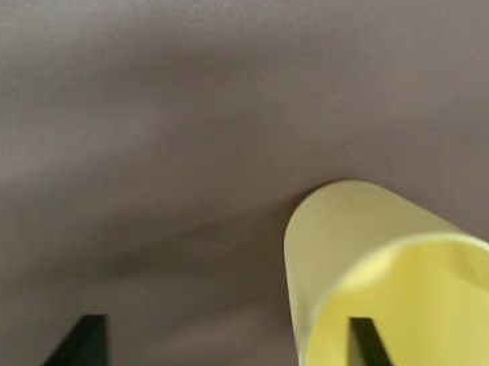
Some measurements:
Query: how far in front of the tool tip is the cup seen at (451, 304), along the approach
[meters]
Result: Close to 0.037 meters.
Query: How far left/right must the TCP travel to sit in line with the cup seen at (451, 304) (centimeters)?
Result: My estimate is 8.5 centimeters to the right.
